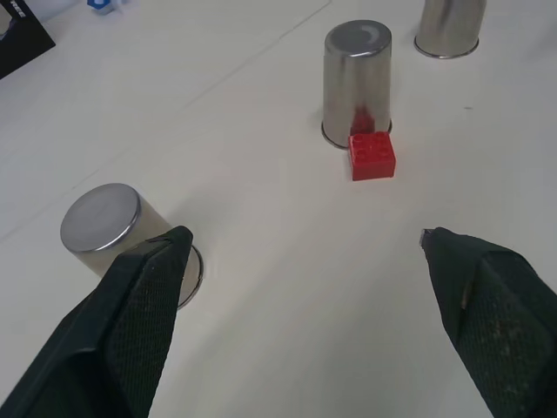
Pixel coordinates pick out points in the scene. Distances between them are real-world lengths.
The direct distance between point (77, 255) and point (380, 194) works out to 20 centimetres.
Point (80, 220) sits 18 centimetres from the camera.
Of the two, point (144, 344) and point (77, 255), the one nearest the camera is point (144, 344).
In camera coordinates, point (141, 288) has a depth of 7 centimetres.
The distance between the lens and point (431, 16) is 31 centimetres.
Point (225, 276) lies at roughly 24 centimetres from the camera.
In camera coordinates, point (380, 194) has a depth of 25 centimetres.
